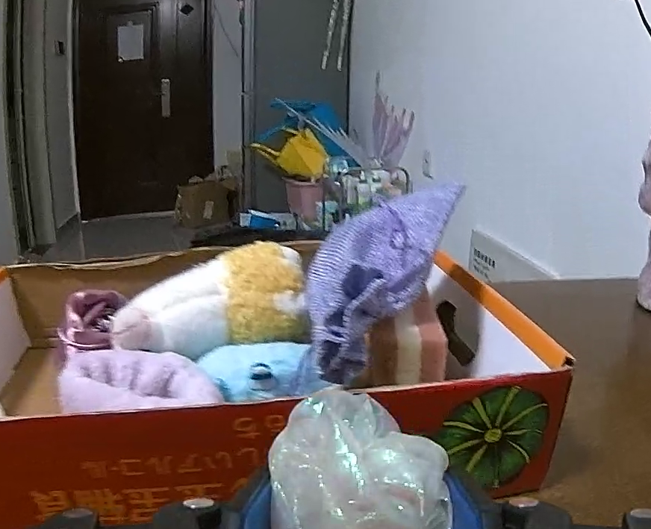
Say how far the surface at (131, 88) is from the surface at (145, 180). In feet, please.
2.6
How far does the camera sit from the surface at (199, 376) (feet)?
0.8
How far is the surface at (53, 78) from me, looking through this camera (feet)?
12.2
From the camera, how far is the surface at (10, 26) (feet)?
9.7
